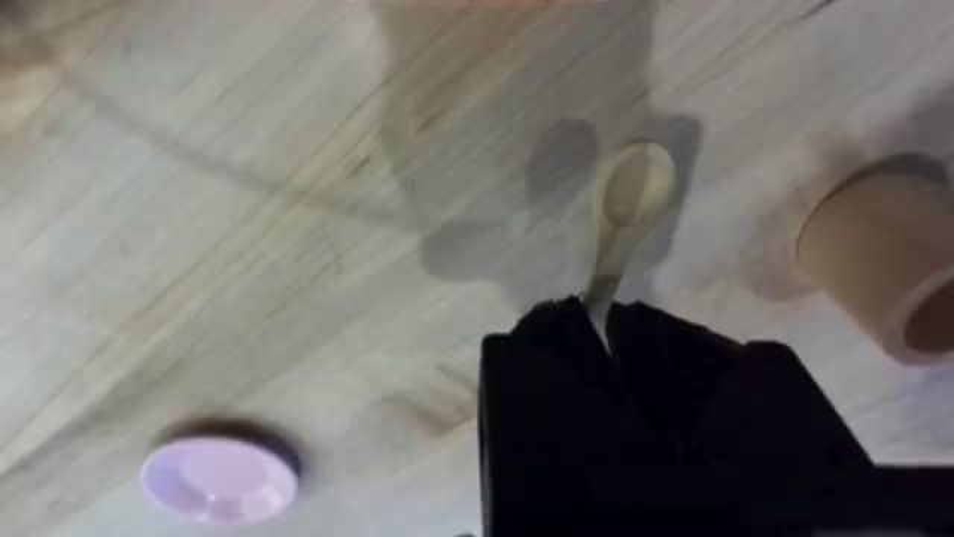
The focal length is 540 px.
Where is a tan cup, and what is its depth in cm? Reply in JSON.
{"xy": [875, 240], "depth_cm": 20.2}
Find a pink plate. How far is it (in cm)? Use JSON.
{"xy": [216, 479], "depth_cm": 29.9}
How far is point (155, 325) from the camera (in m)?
0.238
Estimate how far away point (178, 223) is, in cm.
20.9
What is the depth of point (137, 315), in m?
0.234
